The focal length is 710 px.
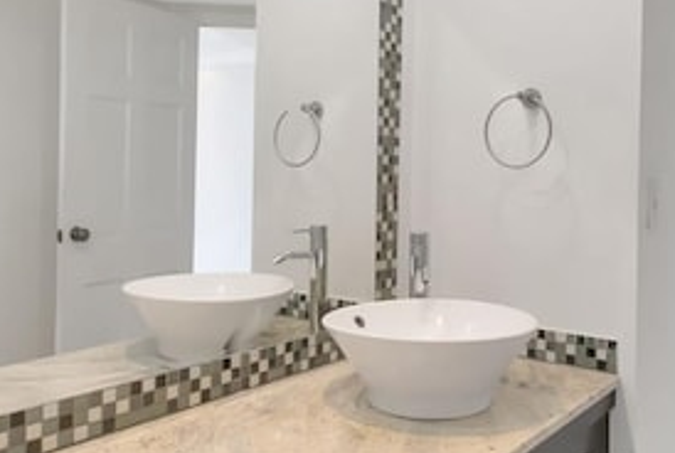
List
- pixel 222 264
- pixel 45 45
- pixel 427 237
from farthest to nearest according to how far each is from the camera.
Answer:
1. pixel 427 237
2. pixel 222 264
3. pixel 45 45

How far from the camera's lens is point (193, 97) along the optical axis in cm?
150

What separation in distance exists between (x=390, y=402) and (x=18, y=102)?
2.86 feet

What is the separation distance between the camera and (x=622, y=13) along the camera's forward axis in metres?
1.61

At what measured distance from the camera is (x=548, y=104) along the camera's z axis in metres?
1.75

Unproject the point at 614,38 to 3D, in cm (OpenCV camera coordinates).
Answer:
(67, -46, 162)

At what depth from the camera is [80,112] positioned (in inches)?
53.0

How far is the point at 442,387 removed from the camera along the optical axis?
4.45 ft

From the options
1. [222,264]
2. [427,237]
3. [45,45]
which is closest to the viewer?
[45,45]

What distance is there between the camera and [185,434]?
1.36 metres

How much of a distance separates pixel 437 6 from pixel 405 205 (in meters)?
0.57

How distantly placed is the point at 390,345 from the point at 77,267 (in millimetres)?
593

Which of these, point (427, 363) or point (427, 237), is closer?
point (427, 363)

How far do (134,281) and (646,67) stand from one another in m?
1.25

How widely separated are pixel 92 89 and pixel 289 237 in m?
0.60

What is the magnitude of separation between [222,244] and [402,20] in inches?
33.1

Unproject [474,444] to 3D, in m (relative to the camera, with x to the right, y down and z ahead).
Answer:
(0.25, 0.39, 1.29)

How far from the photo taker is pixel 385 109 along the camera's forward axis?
1935 mm

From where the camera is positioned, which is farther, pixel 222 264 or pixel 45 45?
pixel 222 264

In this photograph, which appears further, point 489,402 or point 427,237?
point 427,237

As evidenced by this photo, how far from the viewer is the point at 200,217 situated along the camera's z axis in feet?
5.06

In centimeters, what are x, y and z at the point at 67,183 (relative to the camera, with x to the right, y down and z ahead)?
(-48, -8, 135)

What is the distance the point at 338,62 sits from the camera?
183 cm
